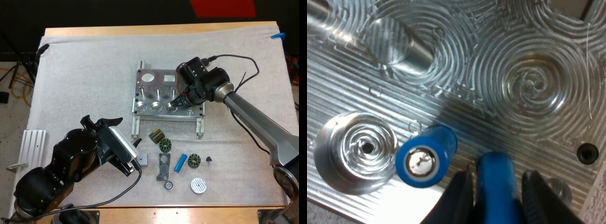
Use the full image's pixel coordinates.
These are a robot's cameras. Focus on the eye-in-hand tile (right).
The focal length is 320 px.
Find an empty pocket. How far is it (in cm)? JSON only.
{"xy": [355, 150], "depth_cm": 15.7}
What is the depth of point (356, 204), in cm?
15.7
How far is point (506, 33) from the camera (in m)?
0.155
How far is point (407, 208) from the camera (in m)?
0.157
